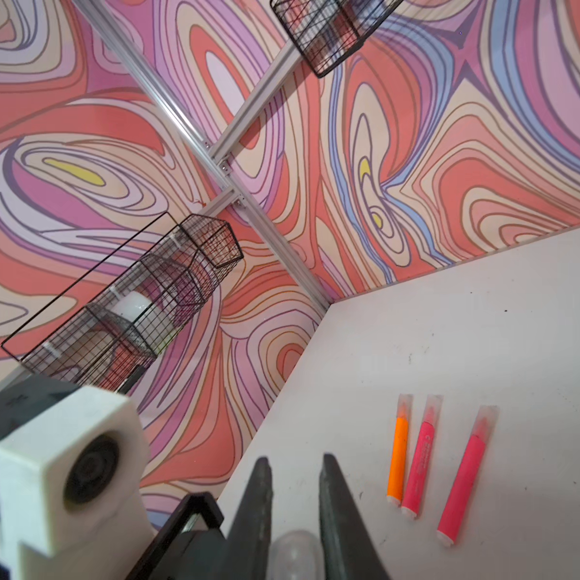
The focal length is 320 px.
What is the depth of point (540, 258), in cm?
48.1
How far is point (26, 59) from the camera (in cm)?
61.7
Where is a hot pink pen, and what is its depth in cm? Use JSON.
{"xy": [433, 401], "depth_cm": 41.6}
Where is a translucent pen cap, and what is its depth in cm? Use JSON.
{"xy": [404, 401], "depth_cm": 44.7}
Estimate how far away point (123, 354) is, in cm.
55.1
